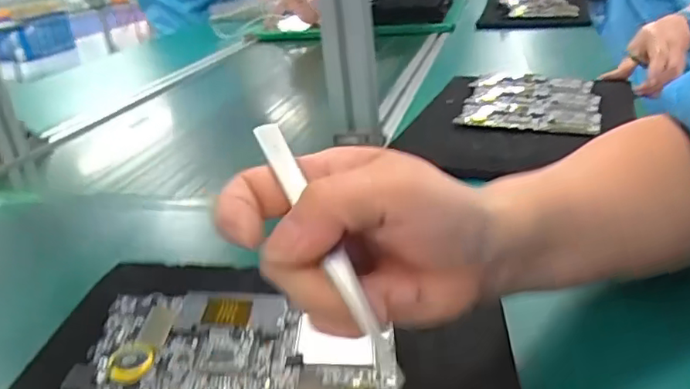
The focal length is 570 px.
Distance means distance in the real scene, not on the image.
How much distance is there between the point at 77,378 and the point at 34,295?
0.529 m

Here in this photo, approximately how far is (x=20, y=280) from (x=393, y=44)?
2.676ft

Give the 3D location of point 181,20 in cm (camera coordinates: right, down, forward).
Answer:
(-44.1, -47.2, 159.6)

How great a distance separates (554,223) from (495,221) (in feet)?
0.163

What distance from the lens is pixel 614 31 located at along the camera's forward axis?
1.075m

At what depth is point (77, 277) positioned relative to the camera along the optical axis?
753mm

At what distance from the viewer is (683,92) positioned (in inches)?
13.32

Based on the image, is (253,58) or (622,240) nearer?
(622,240)

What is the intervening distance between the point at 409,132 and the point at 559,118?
16.5cm

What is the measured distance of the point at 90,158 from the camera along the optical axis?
748mm

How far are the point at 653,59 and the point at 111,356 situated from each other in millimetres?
677

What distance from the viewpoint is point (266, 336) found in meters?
0.310

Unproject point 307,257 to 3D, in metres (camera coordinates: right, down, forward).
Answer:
(-0.014, 0.023, 0.215)

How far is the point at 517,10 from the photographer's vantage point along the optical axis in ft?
3.974

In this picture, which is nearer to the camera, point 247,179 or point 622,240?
point 247,179

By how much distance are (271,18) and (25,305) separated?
0.813 metres

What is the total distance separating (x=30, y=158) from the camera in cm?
71.0

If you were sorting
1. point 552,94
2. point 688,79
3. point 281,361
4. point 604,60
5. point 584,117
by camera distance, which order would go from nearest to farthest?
point 281,361 → point 688,79 → point 584,117 → point 552,94 → point 604,60

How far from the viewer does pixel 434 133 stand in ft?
1.948

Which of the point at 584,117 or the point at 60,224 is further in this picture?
the point at 60,224

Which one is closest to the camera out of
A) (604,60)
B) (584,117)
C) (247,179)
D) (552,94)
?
(247,179)

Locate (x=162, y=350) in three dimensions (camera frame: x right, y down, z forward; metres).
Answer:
(-0.092, 0.079, 0.298)

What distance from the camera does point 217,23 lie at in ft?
4.503
